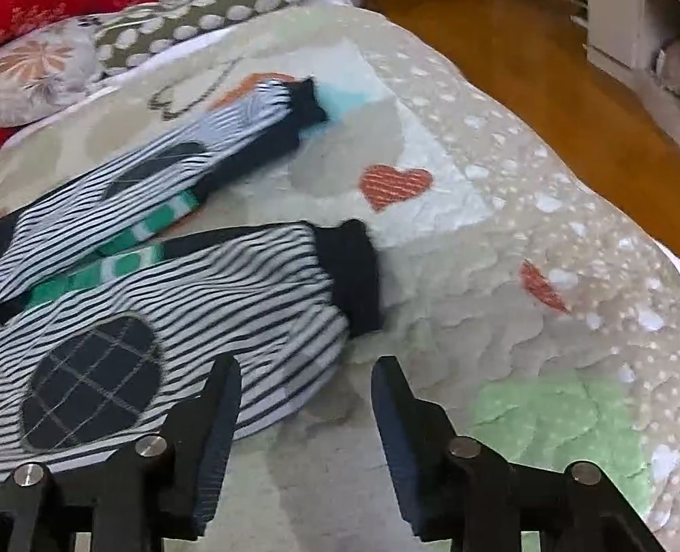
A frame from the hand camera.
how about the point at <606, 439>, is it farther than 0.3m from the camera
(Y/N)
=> N
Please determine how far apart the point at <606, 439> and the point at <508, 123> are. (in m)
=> about 0.238m
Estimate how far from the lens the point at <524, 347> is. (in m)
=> about 0.158m
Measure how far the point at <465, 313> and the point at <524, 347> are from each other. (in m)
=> about 0.032m
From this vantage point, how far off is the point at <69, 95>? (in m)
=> about 0.596m
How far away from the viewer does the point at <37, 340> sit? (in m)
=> about 0.220m
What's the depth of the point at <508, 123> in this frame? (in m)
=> about 0.282m
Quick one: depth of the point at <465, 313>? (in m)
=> about 0.179m
